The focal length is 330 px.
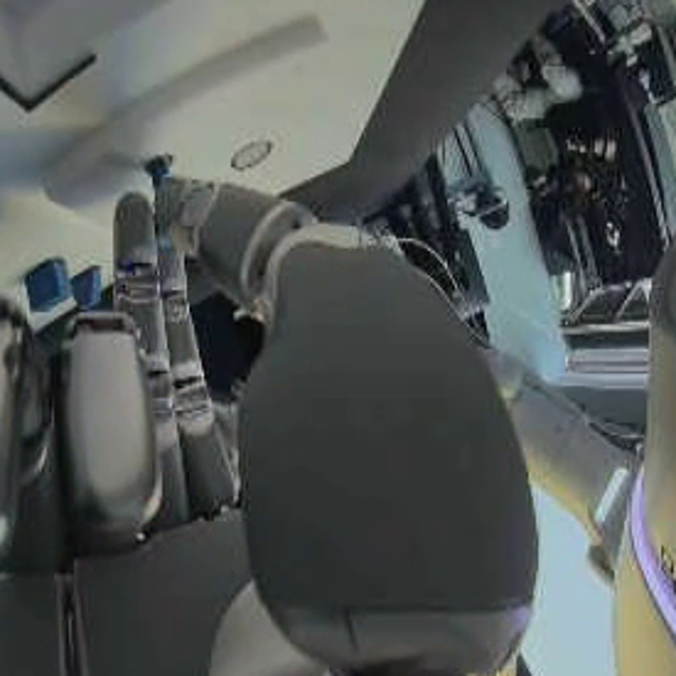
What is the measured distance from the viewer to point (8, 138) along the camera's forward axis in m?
0.06

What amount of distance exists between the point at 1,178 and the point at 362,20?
14.1 centimetres

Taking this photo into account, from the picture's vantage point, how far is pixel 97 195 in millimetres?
107

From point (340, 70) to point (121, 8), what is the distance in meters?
0.11

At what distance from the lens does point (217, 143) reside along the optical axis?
129 millimetres

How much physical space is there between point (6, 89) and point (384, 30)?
138 millimetres

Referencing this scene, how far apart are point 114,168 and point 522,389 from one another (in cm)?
55.2

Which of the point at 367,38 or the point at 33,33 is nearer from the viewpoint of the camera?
the point at 33,33

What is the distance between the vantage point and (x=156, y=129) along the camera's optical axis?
0.10 m

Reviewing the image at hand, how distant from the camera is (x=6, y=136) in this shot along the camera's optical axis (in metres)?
0.06

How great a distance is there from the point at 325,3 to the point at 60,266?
0.515ft

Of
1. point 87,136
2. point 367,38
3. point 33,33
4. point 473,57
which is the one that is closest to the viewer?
point 33,33

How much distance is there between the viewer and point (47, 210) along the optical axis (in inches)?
3.74

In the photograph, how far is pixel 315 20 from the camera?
0.10 metres

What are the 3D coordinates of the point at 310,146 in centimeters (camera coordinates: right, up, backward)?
(-1.3, 9.6, -19.6)

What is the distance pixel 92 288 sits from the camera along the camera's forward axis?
16.3cm

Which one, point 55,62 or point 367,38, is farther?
point 367,38

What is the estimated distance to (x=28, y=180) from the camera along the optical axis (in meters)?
0.07

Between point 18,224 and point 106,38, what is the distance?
98 millimetres

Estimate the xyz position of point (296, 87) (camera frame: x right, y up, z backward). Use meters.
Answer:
(-0.014, 0.087, -0.128)

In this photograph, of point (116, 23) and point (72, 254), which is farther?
point (72, 254)

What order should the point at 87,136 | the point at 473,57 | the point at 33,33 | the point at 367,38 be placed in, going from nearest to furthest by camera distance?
1. the point at 33,33
2. the point at 87,136
3. the point at 367,38
4. the point at 473,57

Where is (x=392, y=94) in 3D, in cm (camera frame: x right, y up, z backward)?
(3.9, 11.6, -18.3)
